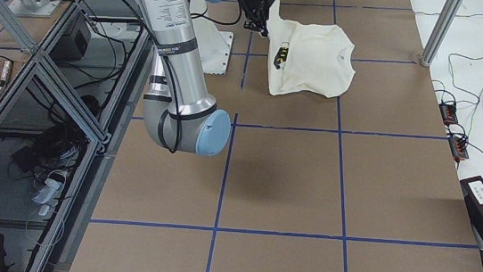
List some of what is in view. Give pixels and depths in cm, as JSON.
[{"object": "aluminium frame post", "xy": [458, 1], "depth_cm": 116.4}]
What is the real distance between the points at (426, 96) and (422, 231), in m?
0.580
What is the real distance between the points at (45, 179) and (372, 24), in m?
1.968
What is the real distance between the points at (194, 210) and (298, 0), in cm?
121.6
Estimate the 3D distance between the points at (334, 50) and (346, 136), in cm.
48.2
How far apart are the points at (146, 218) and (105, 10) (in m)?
2.740
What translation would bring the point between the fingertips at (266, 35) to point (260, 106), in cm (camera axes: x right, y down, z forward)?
-2.9, 22.2, 20.0
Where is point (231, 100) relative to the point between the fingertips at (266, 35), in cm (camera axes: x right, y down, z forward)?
-14.8, 19.5, 21.7
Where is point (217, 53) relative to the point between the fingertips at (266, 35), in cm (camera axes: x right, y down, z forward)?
-22.6, -2.9, 34.9
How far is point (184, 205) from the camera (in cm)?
106.6
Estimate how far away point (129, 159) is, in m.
1.163
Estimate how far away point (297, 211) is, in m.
1.057
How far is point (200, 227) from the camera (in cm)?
102.4
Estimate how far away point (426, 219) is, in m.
1.043
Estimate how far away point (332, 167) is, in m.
1.151
